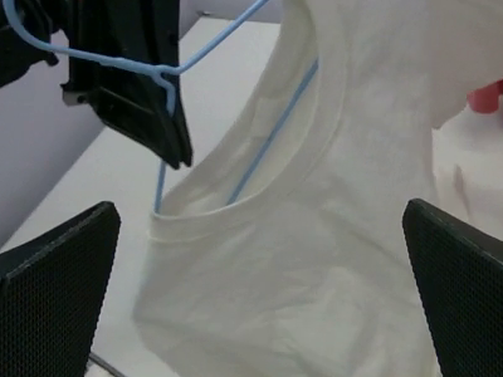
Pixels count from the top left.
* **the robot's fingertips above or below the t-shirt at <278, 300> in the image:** above
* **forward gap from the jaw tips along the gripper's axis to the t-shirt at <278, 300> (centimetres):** 8
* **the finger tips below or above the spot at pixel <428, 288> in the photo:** above
